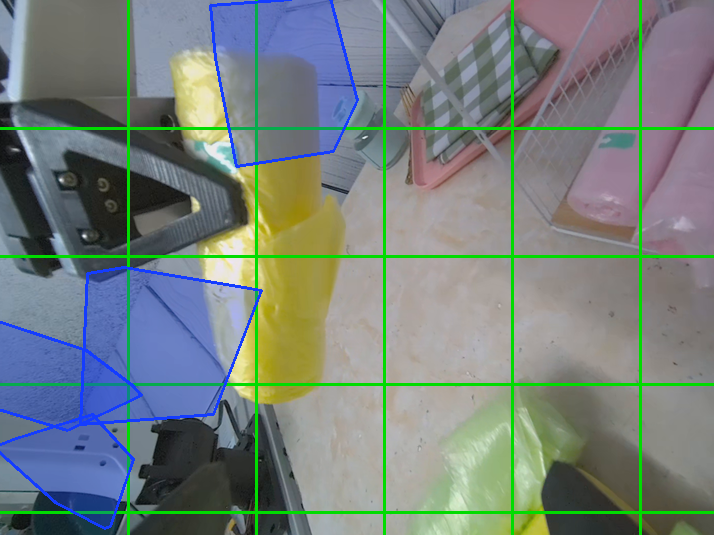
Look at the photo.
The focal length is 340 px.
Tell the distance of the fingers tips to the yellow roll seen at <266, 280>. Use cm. ~7.9 cm
